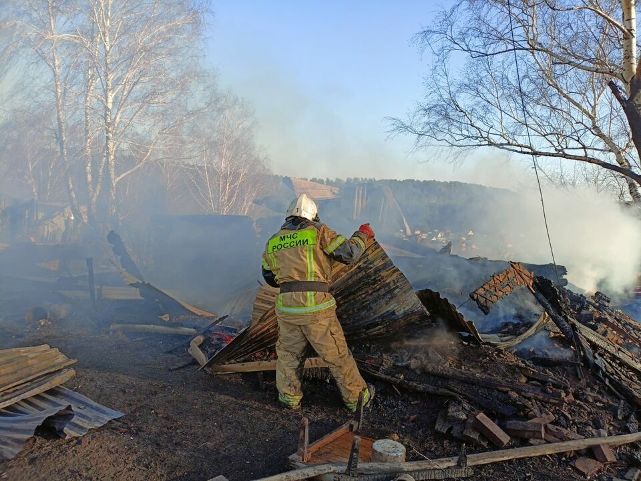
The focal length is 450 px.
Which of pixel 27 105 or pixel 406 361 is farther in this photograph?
pixel 27 105

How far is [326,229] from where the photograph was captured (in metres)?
4.24

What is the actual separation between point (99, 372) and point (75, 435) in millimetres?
1664

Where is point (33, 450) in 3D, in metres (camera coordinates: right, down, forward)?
(-2.00, 1.47, 3.16)

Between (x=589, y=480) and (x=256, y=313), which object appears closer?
(x=589, y=480)

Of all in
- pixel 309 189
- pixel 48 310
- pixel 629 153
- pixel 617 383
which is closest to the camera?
pixel 617 383

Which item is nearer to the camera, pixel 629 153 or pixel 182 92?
pixel 629 153

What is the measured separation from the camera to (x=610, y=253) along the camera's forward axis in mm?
15586

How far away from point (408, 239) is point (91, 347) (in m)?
12.4

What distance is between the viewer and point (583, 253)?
16.1 m

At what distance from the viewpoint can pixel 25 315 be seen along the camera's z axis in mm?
8367

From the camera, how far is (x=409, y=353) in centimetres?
465

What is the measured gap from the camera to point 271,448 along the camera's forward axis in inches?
136

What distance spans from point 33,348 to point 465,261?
328 inches

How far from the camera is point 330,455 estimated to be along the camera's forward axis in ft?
10.5

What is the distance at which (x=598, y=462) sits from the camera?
336 centimetres

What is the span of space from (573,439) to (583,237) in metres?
15.5

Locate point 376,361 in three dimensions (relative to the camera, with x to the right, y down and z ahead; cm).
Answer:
(58, 125, 467)

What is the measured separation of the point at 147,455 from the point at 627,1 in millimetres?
7431

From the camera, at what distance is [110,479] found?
2934 mm

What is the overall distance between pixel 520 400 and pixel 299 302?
2.07 m

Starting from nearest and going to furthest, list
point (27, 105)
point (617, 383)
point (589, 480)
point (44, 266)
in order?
point (589, 480) → point (617, 383) → point (44, 266) → point (27, 105)

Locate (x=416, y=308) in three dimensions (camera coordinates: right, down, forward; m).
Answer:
(0.95, 0.67, 4.47)
